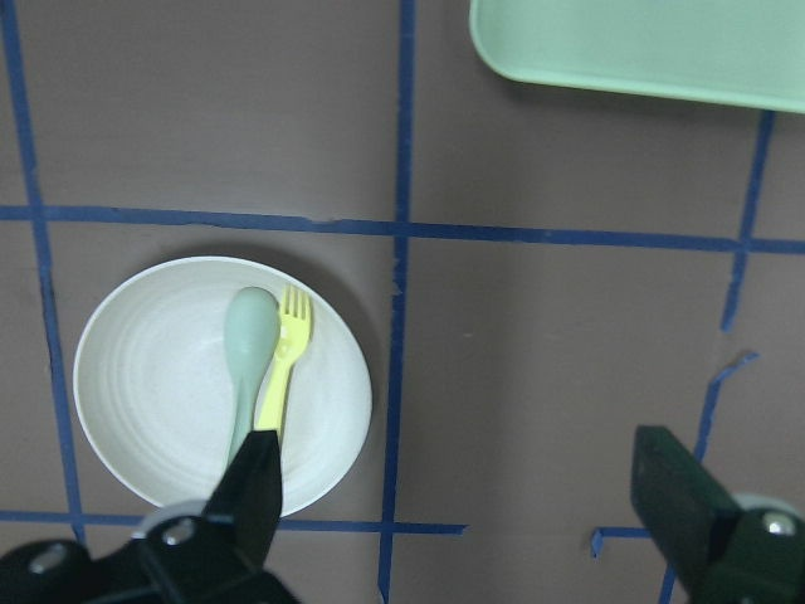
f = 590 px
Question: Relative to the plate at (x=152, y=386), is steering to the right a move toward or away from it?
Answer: away from

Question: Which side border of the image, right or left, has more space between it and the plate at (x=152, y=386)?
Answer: right

